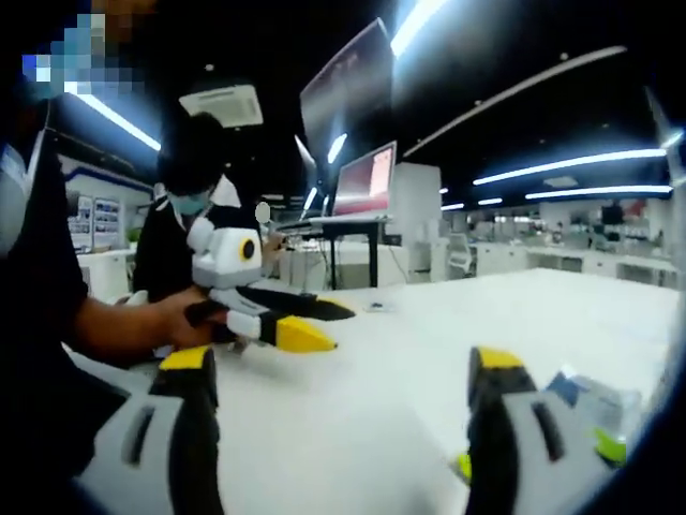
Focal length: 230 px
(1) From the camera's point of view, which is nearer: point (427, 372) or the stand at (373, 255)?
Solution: Pretty sure it's point (427, 372).
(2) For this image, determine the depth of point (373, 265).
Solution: Somewhere near 34.1in.
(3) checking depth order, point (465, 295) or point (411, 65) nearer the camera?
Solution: Point (465, 295).
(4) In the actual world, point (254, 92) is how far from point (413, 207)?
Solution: Just about 154.1in.
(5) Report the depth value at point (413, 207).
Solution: About 188.0in from the camera.
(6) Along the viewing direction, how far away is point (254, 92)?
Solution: The camera is 77.0in from point (254, 92).
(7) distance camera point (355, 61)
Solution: It's roughly 23.4in from the lens.
